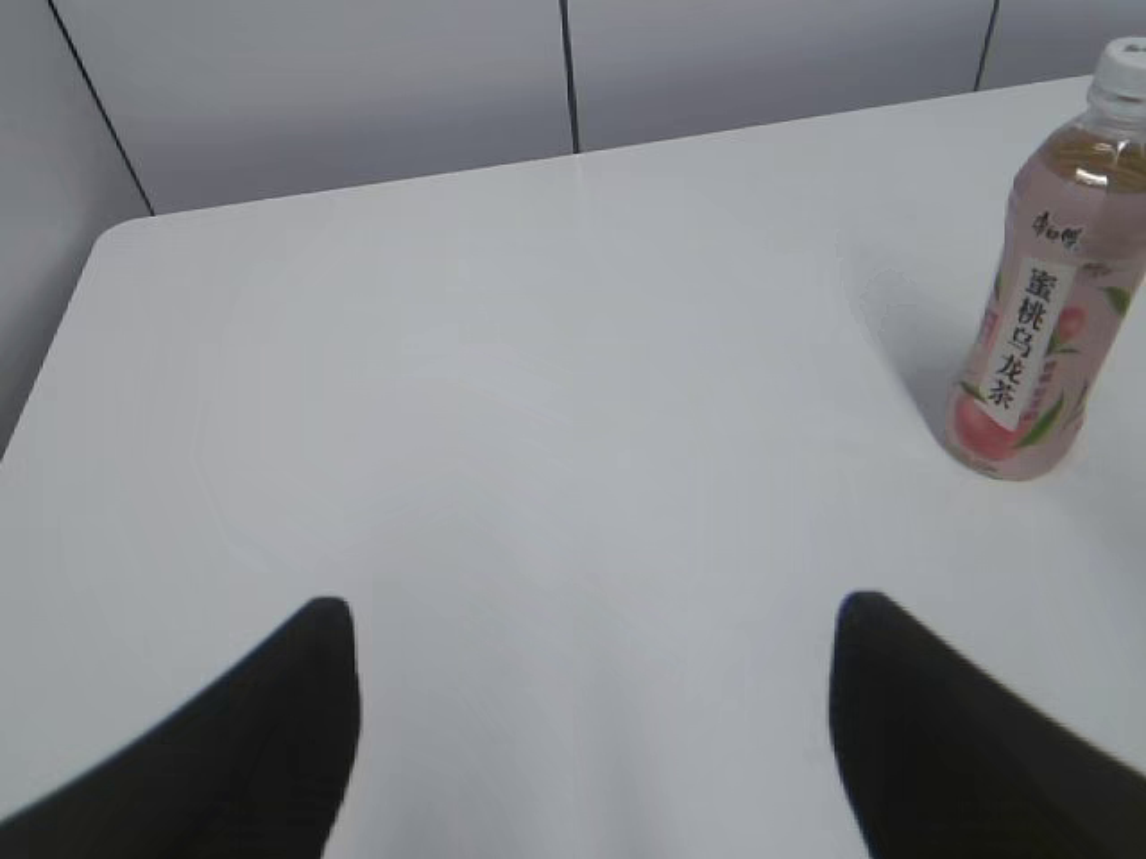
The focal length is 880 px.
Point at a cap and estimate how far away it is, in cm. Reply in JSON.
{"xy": [1120, 72], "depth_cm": 33.7}
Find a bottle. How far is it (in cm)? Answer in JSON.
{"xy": [1071, 267], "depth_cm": 37.1}
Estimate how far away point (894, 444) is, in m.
0.489
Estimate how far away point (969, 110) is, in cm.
74.6
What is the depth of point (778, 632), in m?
0.412
